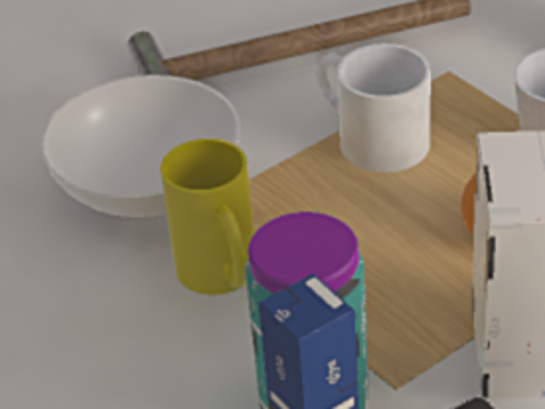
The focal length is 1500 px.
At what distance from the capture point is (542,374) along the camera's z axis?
106.0cm

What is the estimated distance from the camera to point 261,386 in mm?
1053

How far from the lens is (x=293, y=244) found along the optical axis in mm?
993

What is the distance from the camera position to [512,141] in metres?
1.03

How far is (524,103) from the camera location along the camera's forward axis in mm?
1229

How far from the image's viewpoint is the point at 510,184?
39.26 inches

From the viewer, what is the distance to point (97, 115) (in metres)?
1.31

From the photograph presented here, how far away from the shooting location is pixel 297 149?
1.32 m

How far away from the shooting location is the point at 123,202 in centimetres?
119.9
